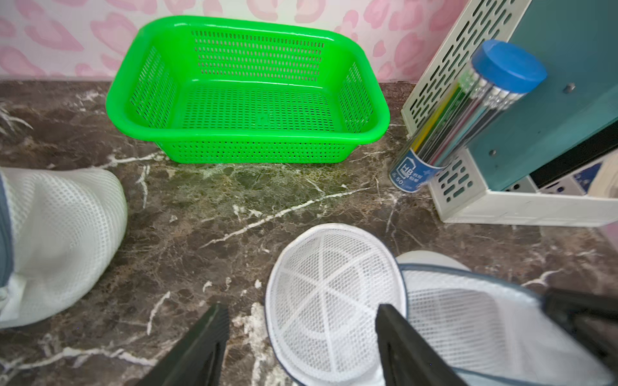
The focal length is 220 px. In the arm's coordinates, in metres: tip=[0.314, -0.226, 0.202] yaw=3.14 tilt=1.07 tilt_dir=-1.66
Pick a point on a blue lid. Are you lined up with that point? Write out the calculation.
Blue lid: pixel (503, 63)
Spot straight below the gripper: (277, 335)
Gap right in the image ≈ 0.196 m
Gap up in the image ≈ 0.204 m
Image right, in the arm's axes = (cos(yaw), sin(yaw)) = (cos(3.14), sin(3.14)) = (-1.000, 0.002)
Image up, in the arm's axes = (-sin(yaw), cos(yaw)) = (-0.002, -1.000)
Move = gap right * image right + gap up * image up = 0.196 * (-1.000, 0.002) + 0.204 * (-0.002, -1.000) = (-0.196, -0.204) m
Target = tip + move = (0.314, -0.226) + (-0.196, -0.204) = (0.118, -0.430) m
Distance to move = sqrt((-0.196)^2 + (-0.204)^2) = 0.283 m
Lined up (within 0.02 m)? 0.283 >= 0.02, so no
